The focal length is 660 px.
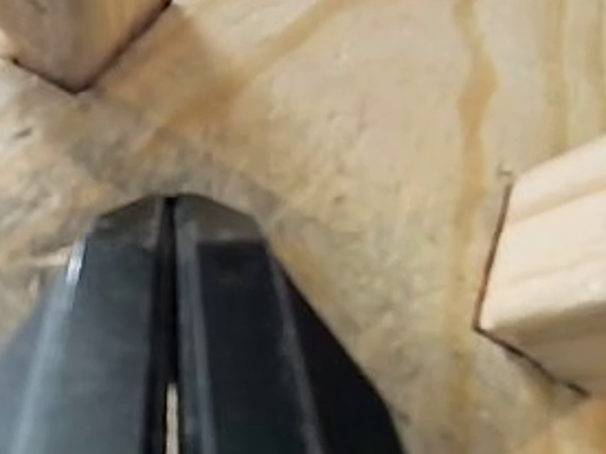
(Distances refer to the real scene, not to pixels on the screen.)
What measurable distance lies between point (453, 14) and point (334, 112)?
0.049 metres

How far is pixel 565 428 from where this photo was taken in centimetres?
10.9

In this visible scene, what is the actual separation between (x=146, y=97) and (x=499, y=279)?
6.5 cm

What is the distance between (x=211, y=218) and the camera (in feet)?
0.278

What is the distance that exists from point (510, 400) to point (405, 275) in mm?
23

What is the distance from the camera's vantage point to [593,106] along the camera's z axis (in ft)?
0.515

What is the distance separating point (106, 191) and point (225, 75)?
3.6 centimetres

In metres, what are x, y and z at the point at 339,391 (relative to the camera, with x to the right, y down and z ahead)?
(0.003, 0.016, 0.067)

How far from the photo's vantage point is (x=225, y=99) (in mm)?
119

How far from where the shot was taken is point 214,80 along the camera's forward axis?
12.1cm

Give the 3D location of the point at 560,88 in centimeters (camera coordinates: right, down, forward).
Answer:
(5.3, -3.0, 15.6)

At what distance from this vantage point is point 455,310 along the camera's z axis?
0.371 feet

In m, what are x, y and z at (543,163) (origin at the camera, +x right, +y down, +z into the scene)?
(0.044, -0.012, 0.140)

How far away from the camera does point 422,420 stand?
100 mm

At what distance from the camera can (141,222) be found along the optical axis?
0.081 metres

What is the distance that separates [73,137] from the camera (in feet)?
0.336

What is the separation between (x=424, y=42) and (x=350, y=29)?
1.7 centimetres

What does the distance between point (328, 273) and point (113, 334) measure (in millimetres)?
49
